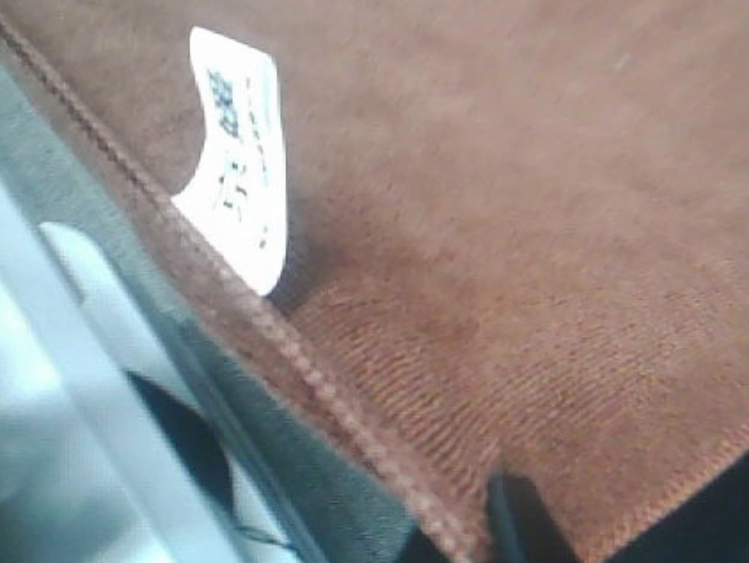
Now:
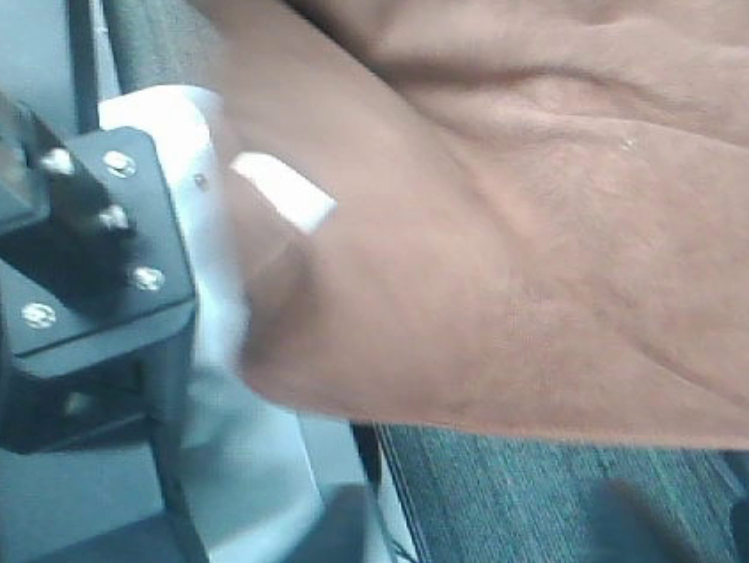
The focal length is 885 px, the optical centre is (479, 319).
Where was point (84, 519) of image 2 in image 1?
out of view
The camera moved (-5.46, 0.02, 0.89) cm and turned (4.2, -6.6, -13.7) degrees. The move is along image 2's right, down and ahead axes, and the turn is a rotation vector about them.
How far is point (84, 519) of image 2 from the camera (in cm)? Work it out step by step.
Same point in image 1: out of view, so can't triangulate
Depth by eye ≈ 28.5 cm
